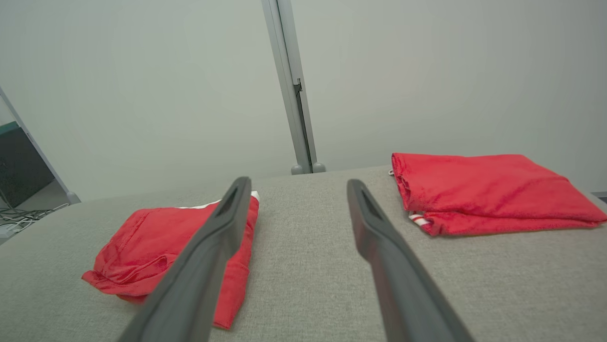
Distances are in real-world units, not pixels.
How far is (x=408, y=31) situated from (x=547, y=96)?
400 millimetres

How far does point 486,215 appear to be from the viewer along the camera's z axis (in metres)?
0.281

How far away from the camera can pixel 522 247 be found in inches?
9.86

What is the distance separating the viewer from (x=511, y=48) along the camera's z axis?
1.866 feet

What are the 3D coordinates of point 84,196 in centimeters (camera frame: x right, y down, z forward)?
(-92.3, 10.8, 99.8)

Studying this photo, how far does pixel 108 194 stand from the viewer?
974mm

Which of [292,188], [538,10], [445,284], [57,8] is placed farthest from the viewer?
[57,8]

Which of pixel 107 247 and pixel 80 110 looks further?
pixel 80 110

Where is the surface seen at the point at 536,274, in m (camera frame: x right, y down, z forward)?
(0.219, 0.097, 0.222)

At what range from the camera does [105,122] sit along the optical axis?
31.78 inches

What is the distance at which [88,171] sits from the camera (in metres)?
0.925

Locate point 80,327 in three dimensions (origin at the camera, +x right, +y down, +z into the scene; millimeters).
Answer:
(-245, 171, 253)

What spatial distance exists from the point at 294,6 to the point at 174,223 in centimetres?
55.9

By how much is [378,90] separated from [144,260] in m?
0.624

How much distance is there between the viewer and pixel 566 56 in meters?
0.560

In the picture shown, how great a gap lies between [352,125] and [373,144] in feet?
0.283

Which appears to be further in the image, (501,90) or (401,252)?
(501,90)

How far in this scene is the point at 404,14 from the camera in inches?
22.24

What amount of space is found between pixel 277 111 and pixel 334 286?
0.561m

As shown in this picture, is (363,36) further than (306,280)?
Yes

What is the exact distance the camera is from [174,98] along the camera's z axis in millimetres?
736

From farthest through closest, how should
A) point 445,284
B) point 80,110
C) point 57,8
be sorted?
point 80,110 > point 57,8 > point 445,284

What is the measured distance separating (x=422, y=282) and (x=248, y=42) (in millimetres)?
700
